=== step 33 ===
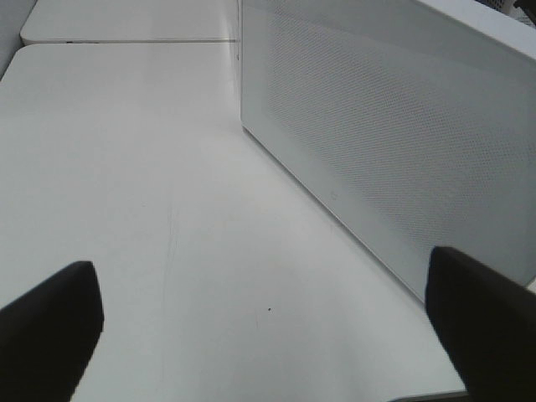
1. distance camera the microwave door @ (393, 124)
12.7 in
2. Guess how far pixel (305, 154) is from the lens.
17.7 in
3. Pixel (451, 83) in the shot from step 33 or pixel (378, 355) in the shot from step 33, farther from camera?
pixel (378, 355) in the shot from step 33
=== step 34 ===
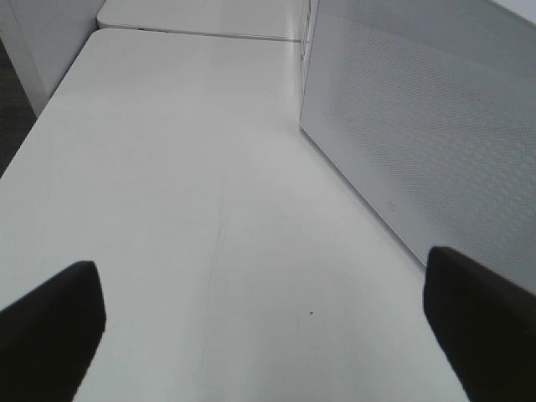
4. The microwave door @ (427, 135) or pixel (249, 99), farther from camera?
pixel (249, 99)
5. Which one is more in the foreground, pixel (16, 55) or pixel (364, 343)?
pixel (364, 343)
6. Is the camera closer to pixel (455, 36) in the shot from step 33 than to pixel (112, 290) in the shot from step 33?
yes
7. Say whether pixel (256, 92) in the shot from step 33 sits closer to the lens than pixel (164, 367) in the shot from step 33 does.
no
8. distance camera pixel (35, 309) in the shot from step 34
3.6 in
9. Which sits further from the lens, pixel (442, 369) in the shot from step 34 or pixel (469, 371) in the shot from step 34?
pixel (442, 369) in the shot from step 34
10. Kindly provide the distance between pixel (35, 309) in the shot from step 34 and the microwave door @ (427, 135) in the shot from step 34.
13.2 in
